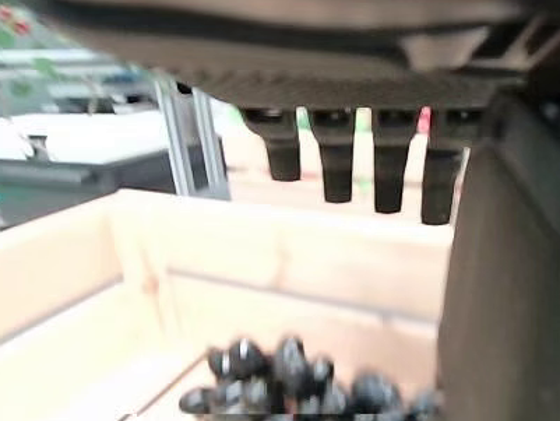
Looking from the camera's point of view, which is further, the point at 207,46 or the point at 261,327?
the point at 261,327

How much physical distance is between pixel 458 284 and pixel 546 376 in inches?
1.06

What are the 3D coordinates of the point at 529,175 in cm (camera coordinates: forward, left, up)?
(5.7, -3.6, 0.5)

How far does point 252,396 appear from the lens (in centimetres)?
24.2

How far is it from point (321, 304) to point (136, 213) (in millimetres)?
168

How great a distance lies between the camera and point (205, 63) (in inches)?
2.65

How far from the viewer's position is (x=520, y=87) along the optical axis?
0.199 ft

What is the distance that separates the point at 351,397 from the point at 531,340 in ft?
0.615

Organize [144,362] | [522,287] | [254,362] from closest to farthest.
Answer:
[522,287] → [254,362] → [144,362]

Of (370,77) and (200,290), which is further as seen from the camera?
(200,290)

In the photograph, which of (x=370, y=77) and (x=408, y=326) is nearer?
(x=370, y=77)

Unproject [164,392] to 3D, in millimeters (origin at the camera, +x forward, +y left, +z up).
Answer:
(320, 83, -133)

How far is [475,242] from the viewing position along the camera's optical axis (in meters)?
0.073

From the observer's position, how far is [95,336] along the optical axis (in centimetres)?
36.5

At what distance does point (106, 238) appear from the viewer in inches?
14.74

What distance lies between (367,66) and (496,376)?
57mm

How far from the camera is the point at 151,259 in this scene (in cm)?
37.5

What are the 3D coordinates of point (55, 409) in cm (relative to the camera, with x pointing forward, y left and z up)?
(31.9, 15.3, -13.9)

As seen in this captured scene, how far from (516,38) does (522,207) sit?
0.024m

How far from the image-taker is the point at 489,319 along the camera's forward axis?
0.231 feet

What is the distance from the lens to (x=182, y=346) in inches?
14.55

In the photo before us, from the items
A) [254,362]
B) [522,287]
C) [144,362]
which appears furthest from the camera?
[144,362]
